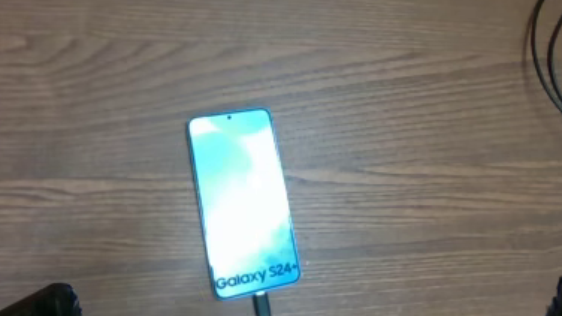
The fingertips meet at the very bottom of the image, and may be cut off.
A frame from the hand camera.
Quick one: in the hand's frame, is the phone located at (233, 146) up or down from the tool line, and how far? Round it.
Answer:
You'd move 12 cm down.
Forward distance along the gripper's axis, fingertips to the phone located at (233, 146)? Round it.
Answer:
Approx. 31 cm.
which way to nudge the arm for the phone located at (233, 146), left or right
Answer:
My answer: left.
